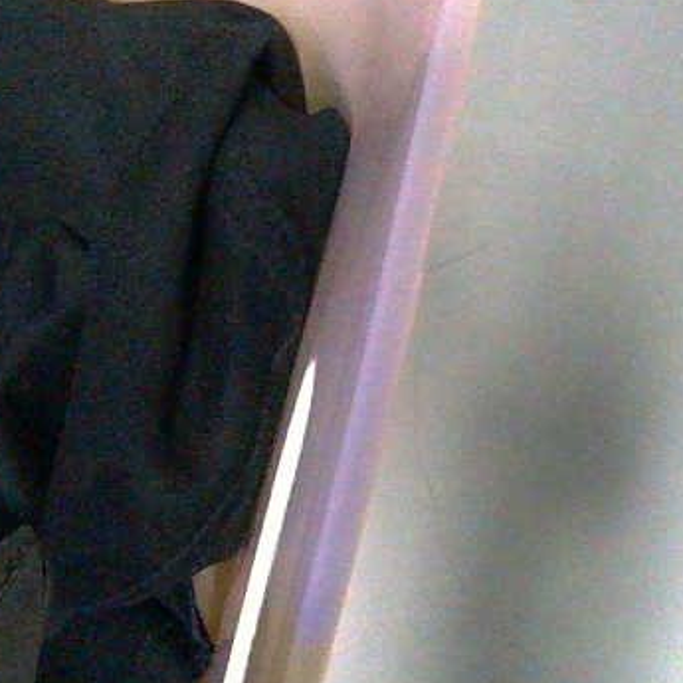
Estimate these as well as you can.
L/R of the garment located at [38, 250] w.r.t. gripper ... left
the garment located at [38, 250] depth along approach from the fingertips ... 5 inches
